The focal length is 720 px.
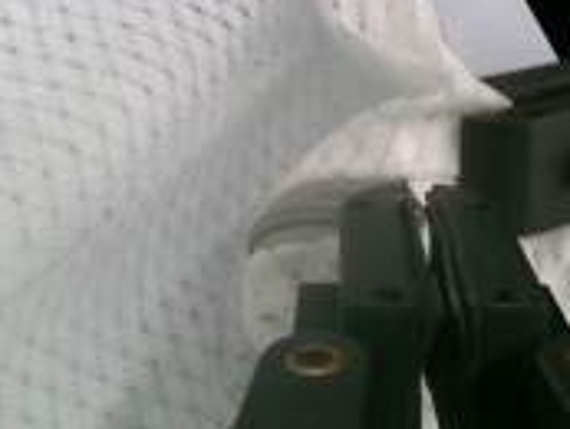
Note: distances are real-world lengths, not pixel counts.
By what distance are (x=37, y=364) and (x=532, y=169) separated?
4.07 inches

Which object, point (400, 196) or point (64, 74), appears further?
point (64, 74)

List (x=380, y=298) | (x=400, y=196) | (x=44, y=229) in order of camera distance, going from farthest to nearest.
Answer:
(x=44, y=229)
(x=400, y=196)
(x=380, y=298)

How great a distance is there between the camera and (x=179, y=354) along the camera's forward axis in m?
0.163

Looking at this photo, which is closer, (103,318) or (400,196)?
(400,196)

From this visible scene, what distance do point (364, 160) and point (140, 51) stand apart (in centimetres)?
7.7

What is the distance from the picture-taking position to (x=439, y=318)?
0.088 metres

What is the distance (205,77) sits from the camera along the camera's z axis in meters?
0.183

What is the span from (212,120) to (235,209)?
0.079 ft

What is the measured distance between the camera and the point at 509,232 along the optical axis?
0.306ft

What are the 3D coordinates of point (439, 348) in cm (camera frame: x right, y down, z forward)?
(1.9, 1.6, 8.7)

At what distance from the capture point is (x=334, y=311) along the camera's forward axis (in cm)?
8.5

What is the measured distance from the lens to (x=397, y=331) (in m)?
0.077

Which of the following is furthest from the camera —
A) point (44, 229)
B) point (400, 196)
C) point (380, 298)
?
point (44, 229)

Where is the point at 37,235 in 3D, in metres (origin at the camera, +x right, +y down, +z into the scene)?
(-0.050, 0.004, 0.149)

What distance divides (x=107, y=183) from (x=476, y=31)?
18.9 cm

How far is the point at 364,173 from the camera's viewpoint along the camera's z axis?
12.4 cm

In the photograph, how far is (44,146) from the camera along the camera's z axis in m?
0.155

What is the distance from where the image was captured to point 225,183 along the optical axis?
17.8 cm

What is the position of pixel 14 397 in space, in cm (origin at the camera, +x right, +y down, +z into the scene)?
(-5.0, 3.4, 13.8)

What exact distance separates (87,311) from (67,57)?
57 mm

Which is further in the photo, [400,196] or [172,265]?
[172,265]

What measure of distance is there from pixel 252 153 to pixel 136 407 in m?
0.066
